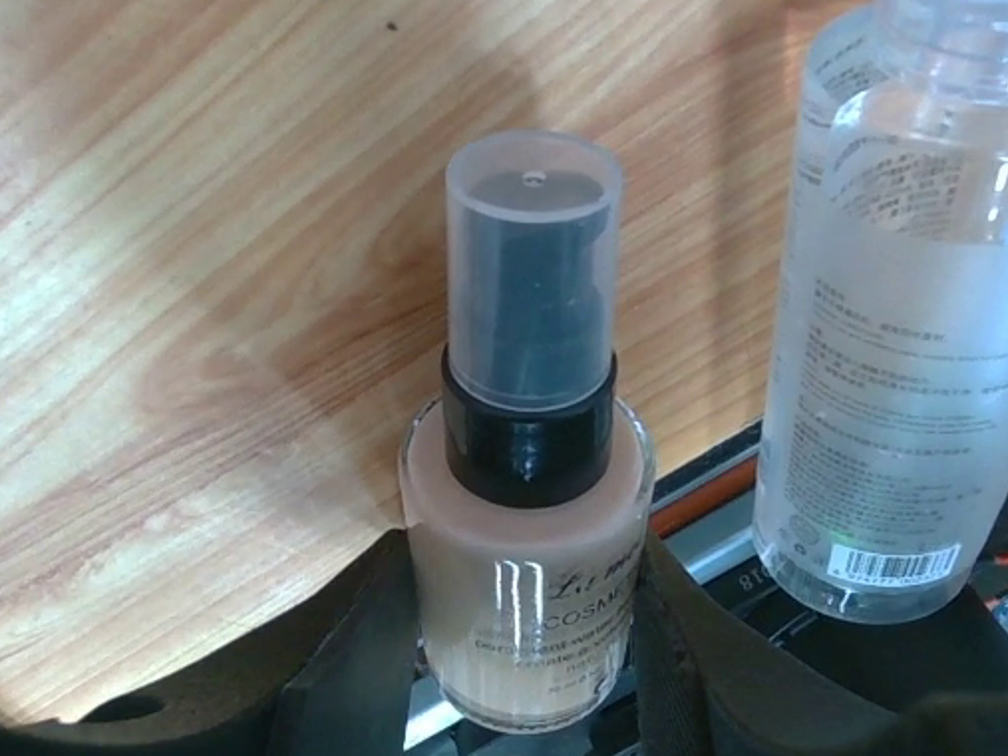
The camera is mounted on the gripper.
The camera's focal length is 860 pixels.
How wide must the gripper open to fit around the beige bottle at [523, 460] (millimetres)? I'd put it at 33mm.
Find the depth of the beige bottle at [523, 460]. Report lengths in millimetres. Approximately 107mm.
